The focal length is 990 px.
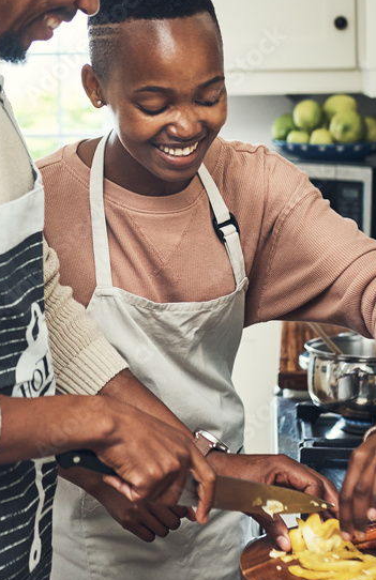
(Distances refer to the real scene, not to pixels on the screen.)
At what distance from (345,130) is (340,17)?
30cm

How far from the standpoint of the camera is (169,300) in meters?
1.36

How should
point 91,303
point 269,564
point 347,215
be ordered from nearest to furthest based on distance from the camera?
1. point 269,564
2. point 91,303
3. point 347,215

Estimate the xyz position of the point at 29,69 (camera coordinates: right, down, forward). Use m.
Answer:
(-0.53, -0.74, 3.24)

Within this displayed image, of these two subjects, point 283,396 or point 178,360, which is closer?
point 178,360

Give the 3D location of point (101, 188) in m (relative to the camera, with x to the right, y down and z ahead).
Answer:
(-0.12, -0.14, 1.37)

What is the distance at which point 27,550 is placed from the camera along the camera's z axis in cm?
103

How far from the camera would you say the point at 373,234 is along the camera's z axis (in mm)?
2787

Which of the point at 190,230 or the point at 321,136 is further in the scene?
the point at 321,136

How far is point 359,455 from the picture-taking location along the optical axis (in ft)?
3.56

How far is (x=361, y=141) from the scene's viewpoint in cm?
280

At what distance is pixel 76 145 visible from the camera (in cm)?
146

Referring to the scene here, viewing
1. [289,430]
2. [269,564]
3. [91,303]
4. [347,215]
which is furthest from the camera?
[347,215]

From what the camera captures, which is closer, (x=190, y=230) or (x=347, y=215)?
(x=190, y=230)

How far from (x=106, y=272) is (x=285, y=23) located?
1.59 meters

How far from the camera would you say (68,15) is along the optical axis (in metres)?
0.97

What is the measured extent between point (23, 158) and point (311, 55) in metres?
1.81

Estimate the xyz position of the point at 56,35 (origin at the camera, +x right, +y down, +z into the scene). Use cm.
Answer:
(-43, -83, 319)

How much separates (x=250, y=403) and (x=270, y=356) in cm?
17

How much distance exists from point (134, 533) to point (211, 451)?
0.48ft

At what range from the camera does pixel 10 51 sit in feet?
3.25

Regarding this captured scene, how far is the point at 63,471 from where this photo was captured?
126 cm

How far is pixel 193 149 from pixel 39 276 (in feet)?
1.08
